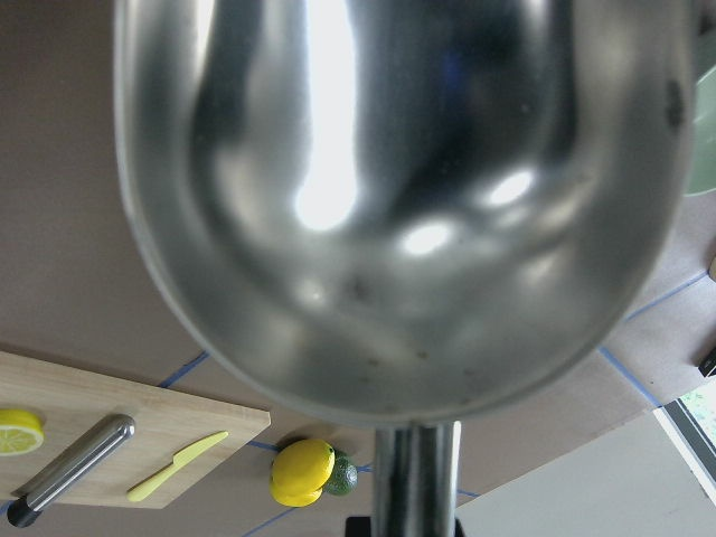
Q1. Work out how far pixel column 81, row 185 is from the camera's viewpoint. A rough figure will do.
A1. roughly 34 cm

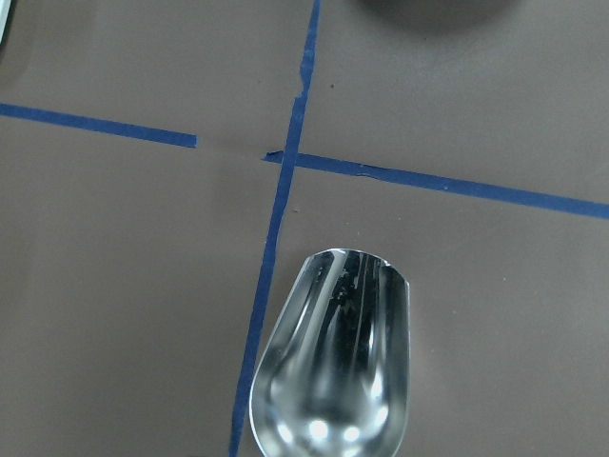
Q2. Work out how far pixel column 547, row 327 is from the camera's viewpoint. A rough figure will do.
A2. roughly 30 cm

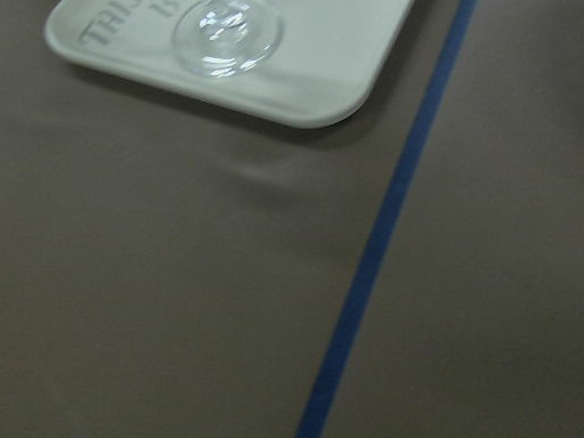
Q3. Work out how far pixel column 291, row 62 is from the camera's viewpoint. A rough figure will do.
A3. roughly 31 cm

